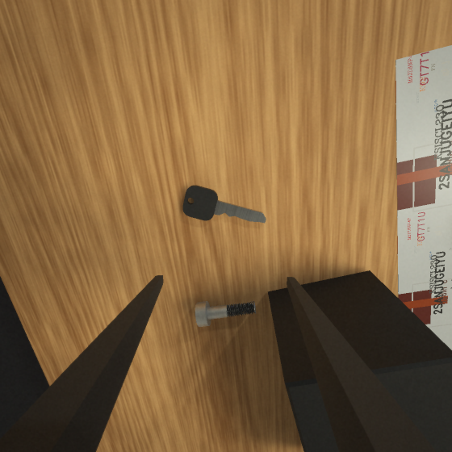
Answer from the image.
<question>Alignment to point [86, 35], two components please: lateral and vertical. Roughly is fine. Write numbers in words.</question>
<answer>seven centimetres to the left, eleven centimetres up</answer>
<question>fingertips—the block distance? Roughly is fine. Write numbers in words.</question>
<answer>seven centimetres</answer>
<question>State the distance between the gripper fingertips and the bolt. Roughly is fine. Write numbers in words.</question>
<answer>five centimetres</answer>
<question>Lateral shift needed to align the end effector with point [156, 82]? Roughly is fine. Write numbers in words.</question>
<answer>four centimetres to the left</answer>
